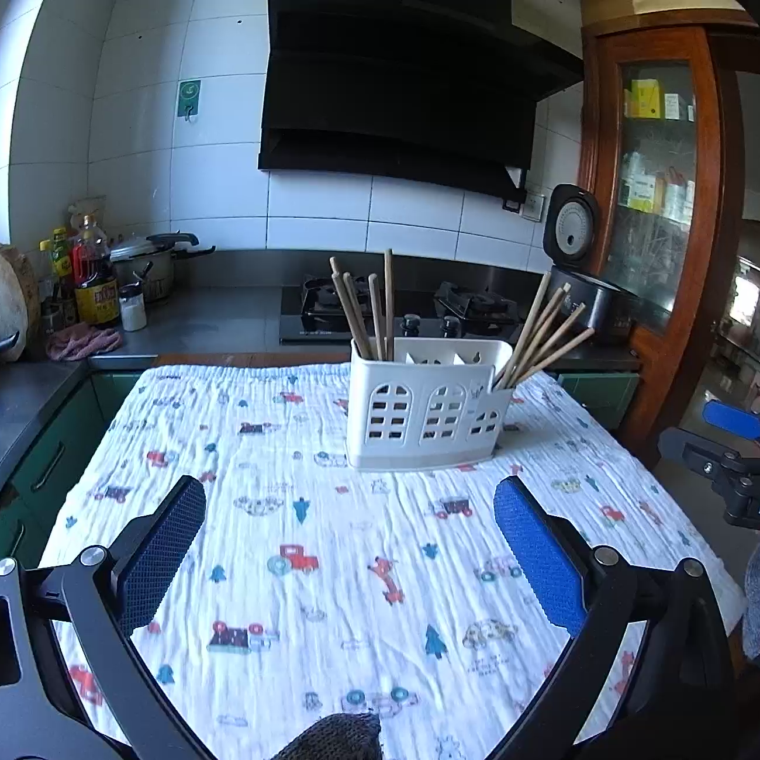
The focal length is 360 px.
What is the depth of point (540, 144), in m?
1.017
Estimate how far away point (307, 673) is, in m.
0.201
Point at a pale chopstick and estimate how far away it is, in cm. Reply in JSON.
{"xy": [380, 341], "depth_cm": 33.5}
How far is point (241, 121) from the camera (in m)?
0.882
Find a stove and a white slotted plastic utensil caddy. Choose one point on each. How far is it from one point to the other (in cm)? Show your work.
Stove: at (311, 312), depth ≈ 90.2 cm
White slotted plastic utensil caddy: at (425, 410), depth ≈ 38.1 cm
Offset in the image plane ≈ 26.9 cm
Depth offset = 90.2 − 38.1 = 52.1 cm
Straight-line distance = √(offset in the image plane² + depth offset²) = √(26.9² + 52.1²) = 58.6 cm
